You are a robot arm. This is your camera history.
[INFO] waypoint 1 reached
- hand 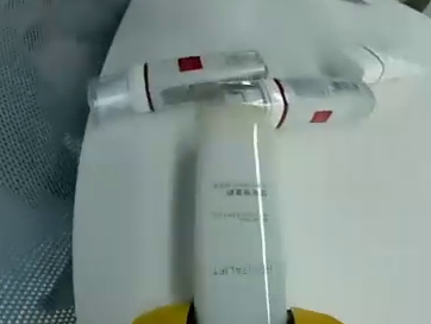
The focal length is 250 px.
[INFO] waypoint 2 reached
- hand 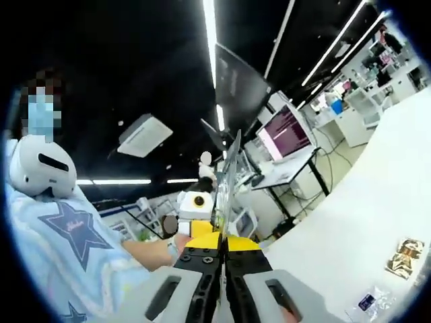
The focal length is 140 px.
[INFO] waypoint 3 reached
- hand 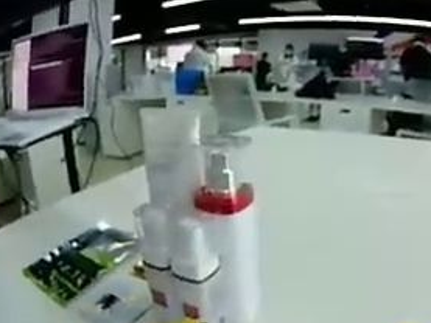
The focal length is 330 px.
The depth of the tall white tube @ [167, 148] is 25.3 cm.
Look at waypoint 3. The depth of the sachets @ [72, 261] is 39.2 cm.
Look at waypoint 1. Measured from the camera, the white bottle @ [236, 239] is 9.4 cm away.
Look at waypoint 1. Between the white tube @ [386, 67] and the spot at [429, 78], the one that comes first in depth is the white tube @ [386, 67].
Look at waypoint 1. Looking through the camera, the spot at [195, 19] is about 23.4 cm away.
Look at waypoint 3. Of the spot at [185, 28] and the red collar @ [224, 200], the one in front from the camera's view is the red collar @ [224, 200].
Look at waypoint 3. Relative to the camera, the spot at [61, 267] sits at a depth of 37.8 cm.
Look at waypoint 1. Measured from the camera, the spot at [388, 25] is 29.7 cm away.
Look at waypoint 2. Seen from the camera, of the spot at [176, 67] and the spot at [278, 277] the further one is the spot at [176, 67].
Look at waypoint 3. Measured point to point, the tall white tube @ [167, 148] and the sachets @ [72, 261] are 25.0 cm apart.
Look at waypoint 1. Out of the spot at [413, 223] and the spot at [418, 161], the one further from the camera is the spot at [418, 161].
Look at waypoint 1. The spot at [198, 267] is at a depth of 9.4 cm.
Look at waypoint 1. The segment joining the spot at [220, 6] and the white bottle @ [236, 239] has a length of 26.3 cm.
